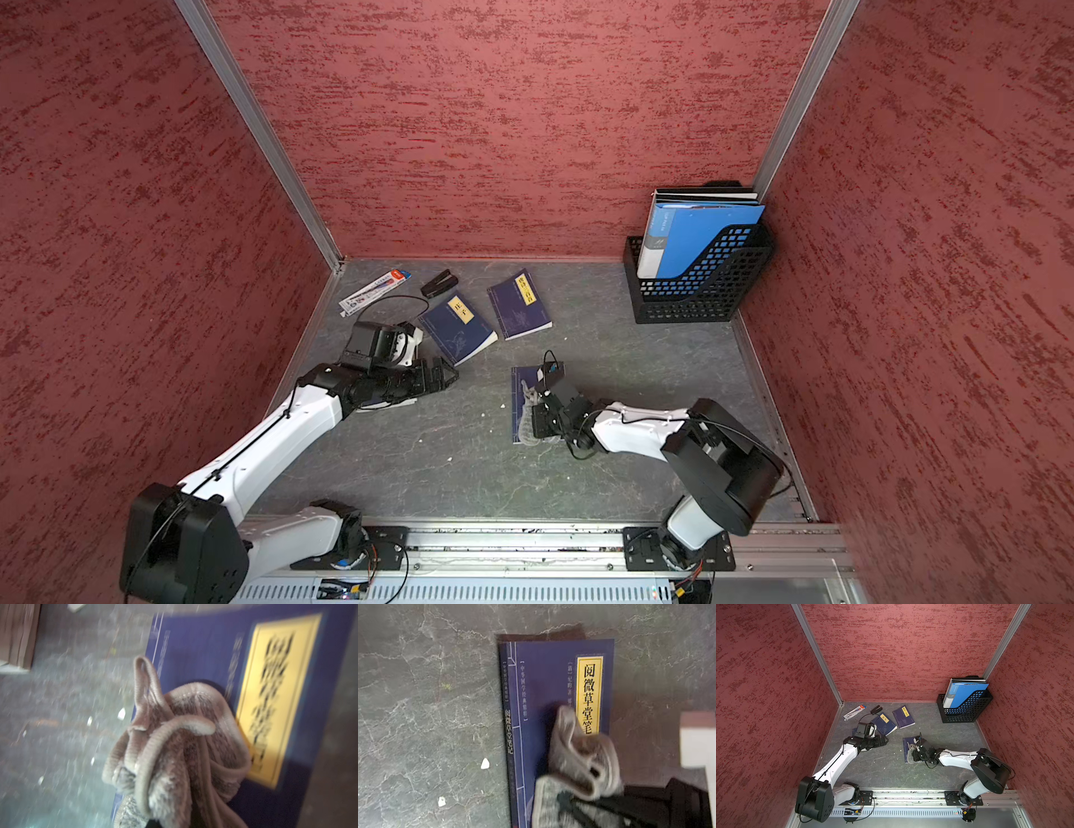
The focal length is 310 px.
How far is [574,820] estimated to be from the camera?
311 millimetres

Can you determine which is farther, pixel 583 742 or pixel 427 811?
pixel 583 742

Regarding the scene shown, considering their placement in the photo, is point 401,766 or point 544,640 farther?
point 544,640

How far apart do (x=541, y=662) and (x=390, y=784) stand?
0.544 feet

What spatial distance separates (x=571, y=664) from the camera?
0.319 metres

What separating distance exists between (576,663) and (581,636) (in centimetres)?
4.8

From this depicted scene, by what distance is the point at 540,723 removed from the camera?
0.296m

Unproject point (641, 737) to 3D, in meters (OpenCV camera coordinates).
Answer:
(0.122, 0.024, 0.455)

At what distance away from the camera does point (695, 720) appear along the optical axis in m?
0.254

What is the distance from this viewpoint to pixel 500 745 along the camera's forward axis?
273mm

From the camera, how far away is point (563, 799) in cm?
30.5

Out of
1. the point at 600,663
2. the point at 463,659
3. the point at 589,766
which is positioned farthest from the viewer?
the point at 600,663

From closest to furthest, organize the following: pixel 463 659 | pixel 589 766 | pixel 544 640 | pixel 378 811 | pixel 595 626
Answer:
pixel 378 811 → pixel 463 659 → pixel 589 766 → pixel 544 640 → pixel 595 626

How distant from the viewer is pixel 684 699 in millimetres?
548

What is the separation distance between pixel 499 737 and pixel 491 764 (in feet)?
0.075

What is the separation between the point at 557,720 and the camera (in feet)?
0.948

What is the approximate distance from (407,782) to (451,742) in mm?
45

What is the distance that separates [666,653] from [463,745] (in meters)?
0.358

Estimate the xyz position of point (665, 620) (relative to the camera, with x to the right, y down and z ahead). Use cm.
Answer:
(16.5, -12.5, 49.8)

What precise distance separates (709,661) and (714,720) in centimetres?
40.5

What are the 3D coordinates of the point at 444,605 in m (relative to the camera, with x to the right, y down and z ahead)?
(-0.070, -0.080, 0.226)

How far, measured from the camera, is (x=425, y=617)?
0.701 feet
